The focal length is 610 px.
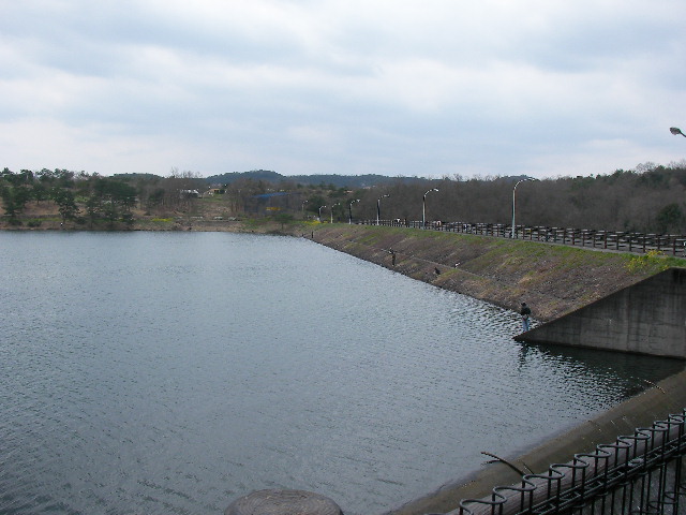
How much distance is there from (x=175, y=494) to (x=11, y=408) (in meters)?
10.3

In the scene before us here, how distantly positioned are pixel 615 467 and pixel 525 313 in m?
25.4

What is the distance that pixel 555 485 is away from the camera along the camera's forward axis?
417 inches

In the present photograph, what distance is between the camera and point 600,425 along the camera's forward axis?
18922 millimetres

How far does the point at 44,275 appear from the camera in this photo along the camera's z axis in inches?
2645

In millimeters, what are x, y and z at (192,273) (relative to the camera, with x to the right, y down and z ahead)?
(-17571, 1813, 71562)

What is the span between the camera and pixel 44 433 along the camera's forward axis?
68.4ft

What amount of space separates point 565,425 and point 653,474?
8546mm

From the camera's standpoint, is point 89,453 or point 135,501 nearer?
point 135,501

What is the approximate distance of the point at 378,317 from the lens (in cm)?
4416

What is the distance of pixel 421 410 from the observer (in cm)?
2352

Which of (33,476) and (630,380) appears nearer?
(33,476)

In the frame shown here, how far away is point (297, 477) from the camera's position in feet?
58.3

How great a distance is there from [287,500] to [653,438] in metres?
6.78

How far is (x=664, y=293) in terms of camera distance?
31375mm

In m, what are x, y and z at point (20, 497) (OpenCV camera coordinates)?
(-8.64, 6.43, 16.45)

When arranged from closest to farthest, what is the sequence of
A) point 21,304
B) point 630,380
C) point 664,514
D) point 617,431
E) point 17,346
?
point 664,514
point 617,431
point 630,380
point 17,346
point 21,304

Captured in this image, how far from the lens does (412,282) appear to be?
65938mm

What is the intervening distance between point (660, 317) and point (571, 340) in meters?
4.64

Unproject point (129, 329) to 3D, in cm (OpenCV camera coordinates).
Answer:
(-1331, 450, 3819)

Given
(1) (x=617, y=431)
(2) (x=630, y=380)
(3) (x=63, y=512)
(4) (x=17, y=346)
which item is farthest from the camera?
(4) (x=17, y=346)

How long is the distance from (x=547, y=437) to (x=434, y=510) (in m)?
7.93

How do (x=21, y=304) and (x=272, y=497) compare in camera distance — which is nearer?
(x=272, y=497)
